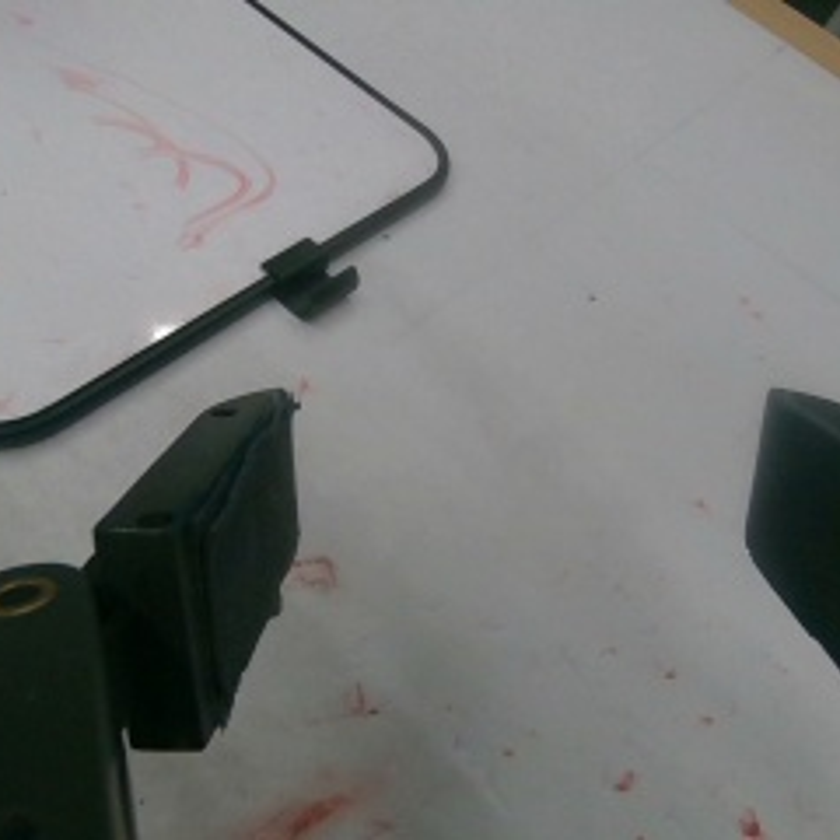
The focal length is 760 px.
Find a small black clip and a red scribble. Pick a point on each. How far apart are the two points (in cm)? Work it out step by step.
Small black clip: at (309, 288), depth ≈ 18.7 cm
Red scribble: at (313, 568), depth ≈ 15.3 cm
Gap in the image plane ≈ 6.3 cm
Depth gap = 18.7 − 15.3 = 3.4 cm
Total distance = √(gap in the image plane² + depth gap²) = √(6.3² + 3.4²) = 7.2 cm
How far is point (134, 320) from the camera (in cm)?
17.0
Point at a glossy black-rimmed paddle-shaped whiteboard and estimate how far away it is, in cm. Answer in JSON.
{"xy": [26, 173], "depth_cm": 18.3}
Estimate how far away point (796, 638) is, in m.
0.18
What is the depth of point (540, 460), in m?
0.18
